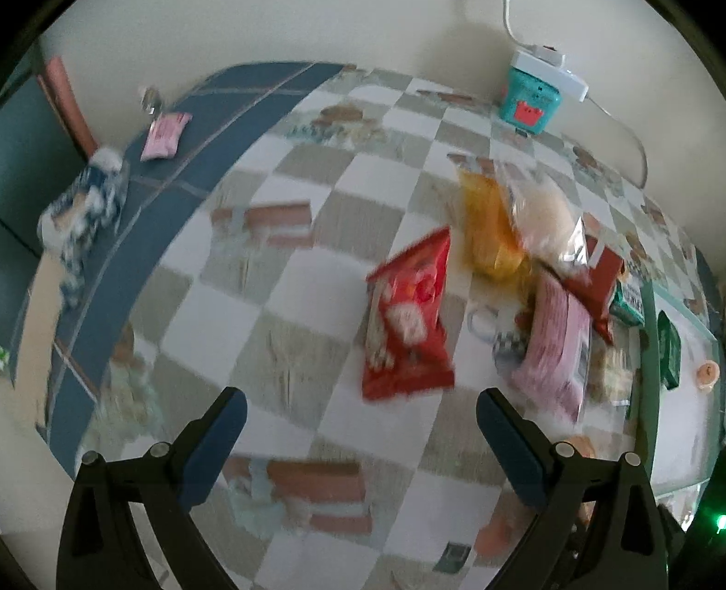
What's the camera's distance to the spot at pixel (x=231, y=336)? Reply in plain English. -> Estimated at 17.5 centimeters.
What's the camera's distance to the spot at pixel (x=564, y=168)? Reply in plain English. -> Estimated at 28.8 centimeters.
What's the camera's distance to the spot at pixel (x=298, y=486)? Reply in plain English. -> Estimated at 13.7 centimeters.
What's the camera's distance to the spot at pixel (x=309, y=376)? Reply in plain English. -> Estimated at 16.8 centimeters.
